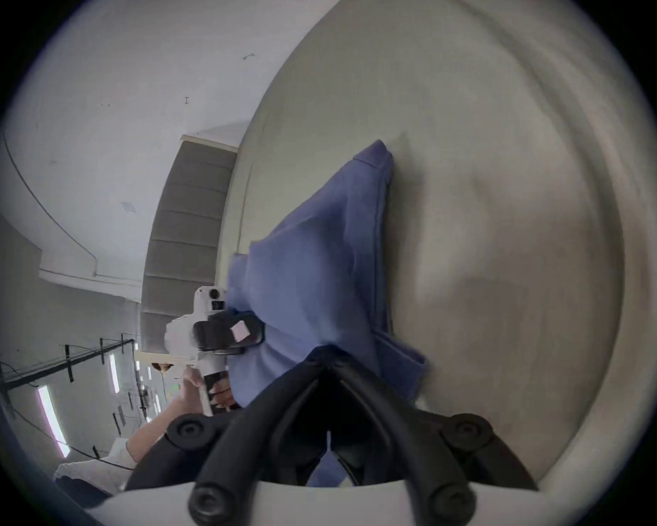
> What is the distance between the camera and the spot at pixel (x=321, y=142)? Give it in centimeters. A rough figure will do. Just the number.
17
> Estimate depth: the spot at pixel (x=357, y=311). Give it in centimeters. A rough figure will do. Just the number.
10
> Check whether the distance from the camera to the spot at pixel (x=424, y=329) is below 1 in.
No.
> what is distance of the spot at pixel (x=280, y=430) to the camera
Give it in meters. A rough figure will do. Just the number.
0.04
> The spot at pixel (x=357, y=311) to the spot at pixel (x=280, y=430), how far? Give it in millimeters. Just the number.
66
